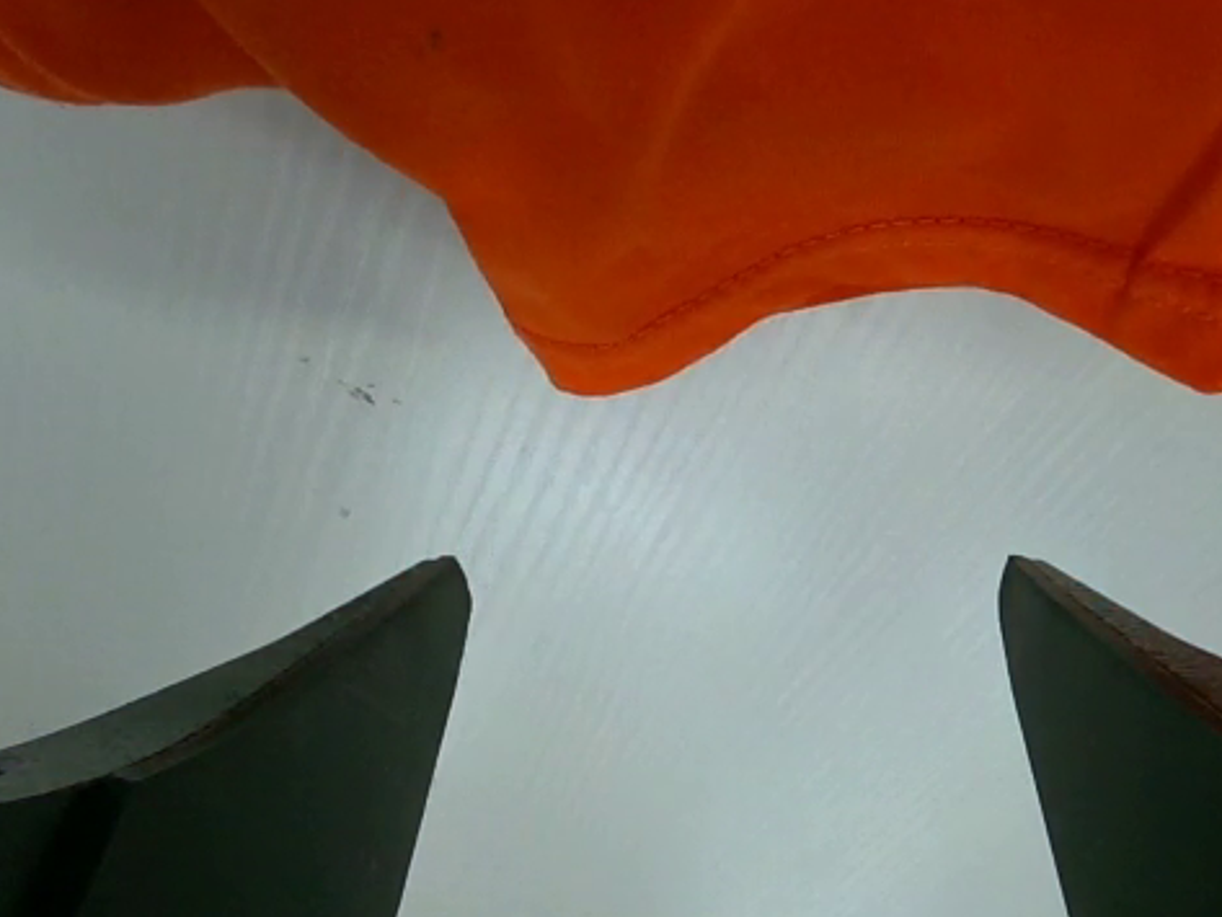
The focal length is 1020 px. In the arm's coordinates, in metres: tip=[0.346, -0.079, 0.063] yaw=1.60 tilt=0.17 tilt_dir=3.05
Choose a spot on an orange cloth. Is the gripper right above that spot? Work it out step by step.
Orange cloth: pixel (1205, 86)
Spot straight below the gripper: (728, 352)
Offset right in the image ≈ 0.058 m
Offset up in the image ≈ 0.064 m
Image right, in the arm's axes = (cos(yaw), sin(yaw)) = (cos(1.60), sin(1.60)) = (-0.029, 1.000)
Image up, in the arm's axes = (-sin(yaw), cos(yaw)) = (-1.000, -0.029)
Move = offset right × image right + offset up × image up = 0.058 × (-0.029, 1.000) + 0.064 × (-1.000, -0.029) = (-0.066, 0.056) m
New position = tip + move = (0.346, -0.079) + (-0.066, 0.056) = (0.280, -0.023) m
Distance to move = √((-0.066)² + 0.056²) = 0.087 m
Lined up (within 0.02 m)? 0.087 ≥ 0.02, so no
